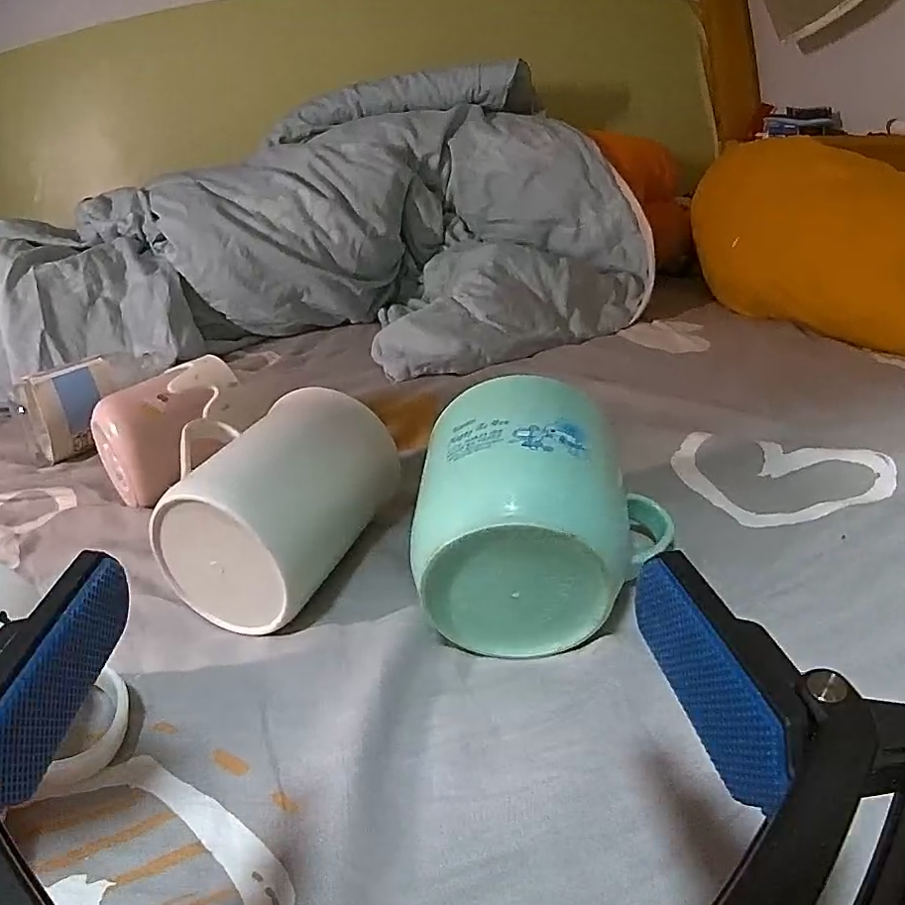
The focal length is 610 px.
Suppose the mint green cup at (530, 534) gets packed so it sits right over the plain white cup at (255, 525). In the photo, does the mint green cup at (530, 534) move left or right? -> Left.
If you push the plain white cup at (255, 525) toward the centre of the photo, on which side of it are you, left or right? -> Left.
